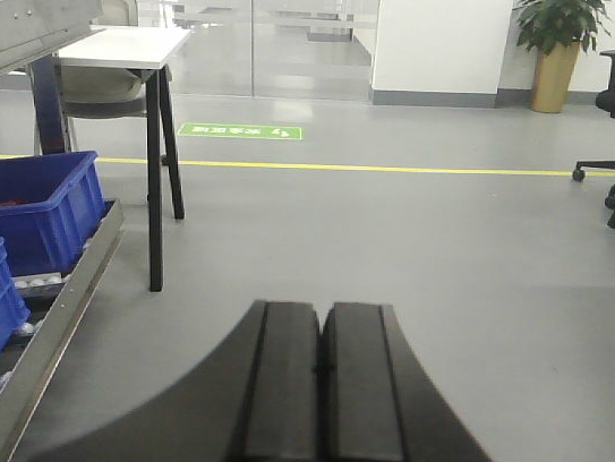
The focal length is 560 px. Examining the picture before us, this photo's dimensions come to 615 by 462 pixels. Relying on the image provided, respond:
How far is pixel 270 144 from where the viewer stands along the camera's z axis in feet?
10.587

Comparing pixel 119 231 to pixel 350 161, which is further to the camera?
pixel 350 161

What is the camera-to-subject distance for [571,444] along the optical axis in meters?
1.301

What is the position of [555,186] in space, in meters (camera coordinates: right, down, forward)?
(1.242, -0.225, 2.800)

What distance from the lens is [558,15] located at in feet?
12.587

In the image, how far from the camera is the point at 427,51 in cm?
404.0

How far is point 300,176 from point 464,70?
6.574ft

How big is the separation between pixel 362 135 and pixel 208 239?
65.19 inches

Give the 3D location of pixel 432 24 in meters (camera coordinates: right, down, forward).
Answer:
(0.888, -1.475, 3.964)

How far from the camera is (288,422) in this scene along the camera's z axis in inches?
3.24

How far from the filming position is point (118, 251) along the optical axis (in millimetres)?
2020

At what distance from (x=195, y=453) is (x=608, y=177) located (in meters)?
3.323

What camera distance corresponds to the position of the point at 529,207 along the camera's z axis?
254.2 cm

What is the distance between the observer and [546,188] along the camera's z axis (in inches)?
109.38

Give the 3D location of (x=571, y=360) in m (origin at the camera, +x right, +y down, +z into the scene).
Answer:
(0.738, 0.362, 1.575)

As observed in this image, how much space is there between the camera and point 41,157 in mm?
1422

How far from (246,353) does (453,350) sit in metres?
1.586

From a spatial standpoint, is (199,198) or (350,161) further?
(350,161)

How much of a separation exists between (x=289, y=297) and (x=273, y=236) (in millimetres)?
433

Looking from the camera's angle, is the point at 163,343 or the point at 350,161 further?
the point at 350,161

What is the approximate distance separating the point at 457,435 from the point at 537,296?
76.65 inches

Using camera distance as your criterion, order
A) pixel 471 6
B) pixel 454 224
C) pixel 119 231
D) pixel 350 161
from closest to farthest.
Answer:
pixel 119 231 → pixel 454 224 → pixel 350 161 → pixel 471 6

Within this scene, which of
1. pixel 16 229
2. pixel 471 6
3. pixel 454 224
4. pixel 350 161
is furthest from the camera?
pixel 471 6
